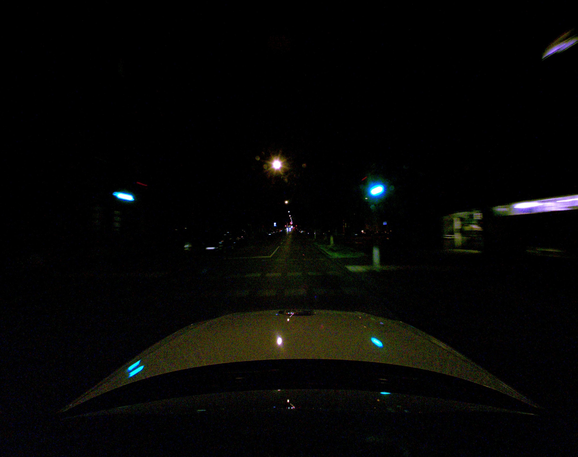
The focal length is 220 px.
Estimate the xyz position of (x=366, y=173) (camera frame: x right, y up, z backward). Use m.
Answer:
(2.53, 1.82, -7.42)

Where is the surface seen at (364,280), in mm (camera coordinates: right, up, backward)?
(2021, -1479, -6118)

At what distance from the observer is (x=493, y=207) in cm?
1059

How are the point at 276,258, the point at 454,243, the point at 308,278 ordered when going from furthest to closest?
the point at 454,243 > the point at 276,258 > the point at 308,278

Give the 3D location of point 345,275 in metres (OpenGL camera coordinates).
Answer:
(1.65, -1.52, -6.84)

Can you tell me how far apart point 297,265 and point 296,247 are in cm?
960

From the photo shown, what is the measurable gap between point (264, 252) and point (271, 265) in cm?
512

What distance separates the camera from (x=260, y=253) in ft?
45.6

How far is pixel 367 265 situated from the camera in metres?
8.32

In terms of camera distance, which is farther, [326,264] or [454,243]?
[454,243]

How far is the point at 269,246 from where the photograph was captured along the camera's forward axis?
19879 millimetres

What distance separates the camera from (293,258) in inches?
442

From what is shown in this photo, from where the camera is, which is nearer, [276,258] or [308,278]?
[308,278]

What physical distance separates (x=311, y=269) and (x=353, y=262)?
2.16m

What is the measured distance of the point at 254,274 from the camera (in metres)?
7.37

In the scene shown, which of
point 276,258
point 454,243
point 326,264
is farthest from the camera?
point 454,243

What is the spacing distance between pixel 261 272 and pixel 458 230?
13.2 metres

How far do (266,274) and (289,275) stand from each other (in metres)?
0.81

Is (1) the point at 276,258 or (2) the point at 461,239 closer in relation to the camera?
(1) the point at 276,258

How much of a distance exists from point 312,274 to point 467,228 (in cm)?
1368

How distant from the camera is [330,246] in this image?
16499mm

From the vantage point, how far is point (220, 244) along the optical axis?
1449 centimetres

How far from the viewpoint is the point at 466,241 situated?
42.8ft
